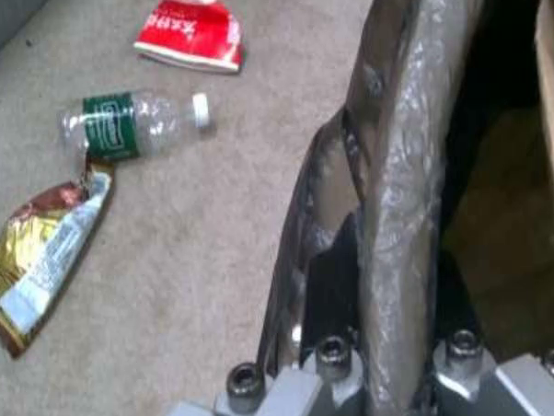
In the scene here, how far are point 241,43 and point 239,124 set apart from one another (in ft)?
0.553

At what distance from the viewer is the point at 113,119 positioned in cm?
58.8

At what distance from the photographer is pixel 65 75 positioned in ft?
2.389

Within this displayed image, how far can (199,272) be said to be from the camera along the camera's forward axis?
1.695ft

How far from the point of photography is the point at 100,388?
44.6 centimetres

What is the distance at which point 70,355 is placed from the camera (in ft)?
1.536

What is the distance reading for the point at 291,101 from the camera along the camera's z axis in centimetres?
68.1

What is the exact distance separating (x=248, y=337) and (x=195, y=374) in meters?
0.056

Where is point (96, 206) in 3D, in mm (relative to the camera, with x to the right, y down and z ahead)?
(-208, -1, 559)

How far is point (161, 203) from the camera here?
57.4 centimetres

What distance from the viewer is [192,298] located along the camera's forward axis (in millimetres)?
498

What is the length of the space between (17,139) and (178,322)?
0.330 m

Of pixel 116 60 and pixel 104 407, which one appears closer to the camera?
pixel 104 407

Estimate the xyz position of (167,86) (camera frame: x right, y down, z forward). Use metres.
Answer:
(-0.159, -0.136, 0.708)

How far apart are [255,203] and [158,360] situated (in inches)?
7.18

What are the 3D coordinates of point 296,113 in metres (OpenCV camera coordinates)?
(0.032, -0.103, 0.663)

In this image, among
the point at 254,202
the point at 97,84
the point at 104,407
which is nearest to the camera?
the point at 104,407

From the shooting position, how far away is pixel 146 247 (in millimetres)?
538

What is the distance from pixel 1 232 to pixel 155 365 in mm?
198

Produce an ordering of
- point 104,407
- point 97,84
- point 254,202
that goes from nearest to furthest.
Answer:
point 104,407 < point 254,202 < point 97,84

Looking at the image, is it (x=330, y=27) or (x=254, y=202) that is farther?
(x=330, y=27)

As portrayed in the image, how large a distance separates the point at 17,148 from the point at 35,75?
0.127 metres
